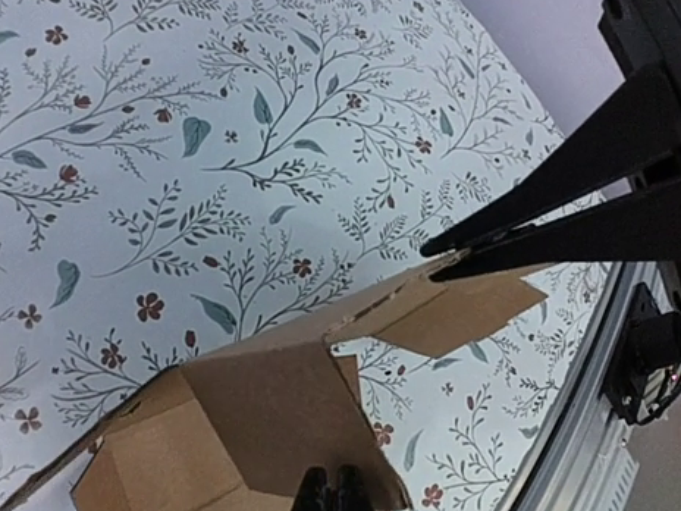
**Question:** What's the distance to the surface at (465,406) from the camera position?
**Answer:** approx. 363 mm

**Question:** Hey, which is nearer the camera, the surface at (446,168) or the surface at (239,113)?
**Answer:** the surface at (239,113)

**Question:** Report the depth value at the surface at (91,422).
**Answer:** approx. 229 mm

**Question:** How far is the surface at (291,197) from me, looking through this camera?
**Answer:** approx. 343 mm

**Question:** Depth estimate for the surface at (559,460), please.
**Answer:** approx. 400 mm

**Question:** The surface at (91,422) from the surface at (446,168), distance?
**Answer:** approx. 352 mm

**Question:** What is the depth value of the surface at (364,201)?
**Answer:** approx. 376 mm

